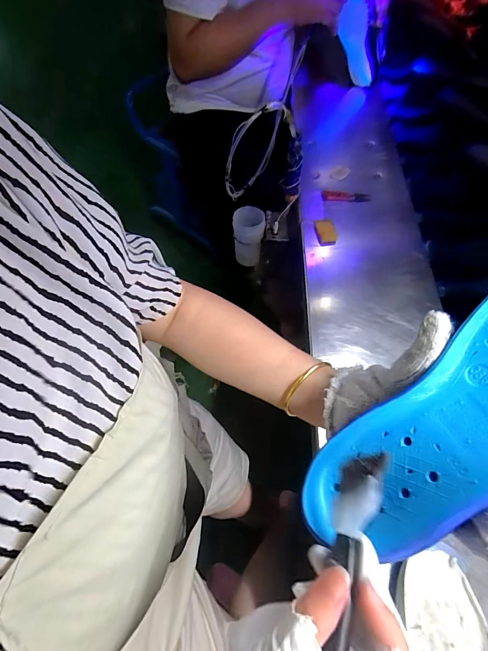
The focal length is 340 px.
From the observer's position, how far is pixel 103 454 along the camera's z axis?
217 mm

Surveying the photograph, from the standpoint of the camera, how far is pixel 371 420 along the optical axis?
0.244 m

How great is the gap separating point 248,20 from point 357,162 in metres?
0.368

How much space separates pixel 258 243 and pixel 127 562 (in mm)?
637

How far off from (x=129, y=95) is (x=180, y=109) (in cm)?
24.4

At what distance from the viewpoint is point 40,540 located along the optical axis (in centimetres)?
18.5

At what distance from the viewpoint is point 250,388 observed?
342 millimetres

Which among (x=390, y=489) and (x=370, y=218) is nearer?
(x=390, y=489)

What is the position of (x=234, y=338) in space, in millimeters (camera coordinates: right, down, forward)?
(-9, 12, 330)

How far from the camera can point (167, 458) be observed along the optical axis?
0.903 ft

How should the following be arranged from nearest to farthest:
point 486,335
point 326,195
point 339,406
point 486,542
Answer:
point 486,542
point 486,335
point 339,406
point 326,195

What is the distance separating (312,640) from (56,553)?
143 mm

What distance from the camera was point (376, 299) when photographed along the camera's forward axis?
0.619 meters

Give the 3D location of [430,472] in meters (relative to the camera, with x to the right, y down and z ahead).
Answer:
(0.118, 0.093, 0.221)

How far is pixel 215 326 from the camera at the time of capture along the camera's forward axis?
332mm

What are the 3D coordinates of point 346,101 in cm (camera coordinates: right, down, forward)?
(27.8, -60.5, 90.1)

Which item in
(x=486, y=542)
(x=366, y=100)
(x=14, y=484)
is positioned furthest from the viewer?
(x=366, y=100)

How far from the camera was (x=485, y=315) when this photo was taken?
217 mm

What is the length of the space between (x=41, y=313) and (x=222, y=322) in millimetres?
167

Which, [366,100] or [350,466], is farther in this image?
[366,100]

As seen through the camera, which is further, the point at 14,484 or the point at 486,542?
the point at 486,542

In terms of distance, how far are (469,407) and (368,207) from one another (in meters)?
0.610

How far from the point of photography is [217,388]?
1.270 metres
